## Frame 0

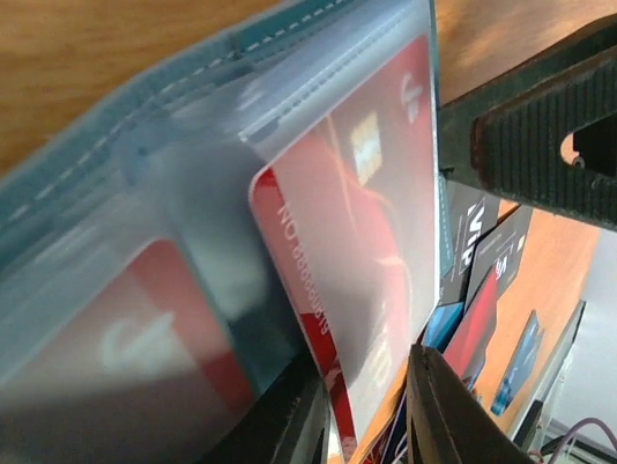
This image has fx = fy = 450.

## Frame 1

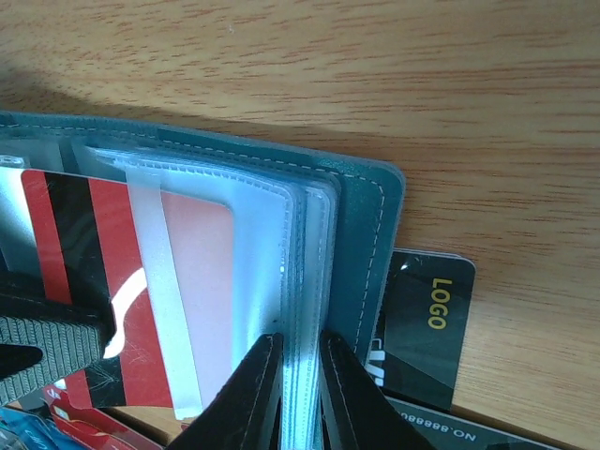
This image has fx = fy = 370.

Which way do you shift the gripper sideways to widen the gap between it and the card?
left

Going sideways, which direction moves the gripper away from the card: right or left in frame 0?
right

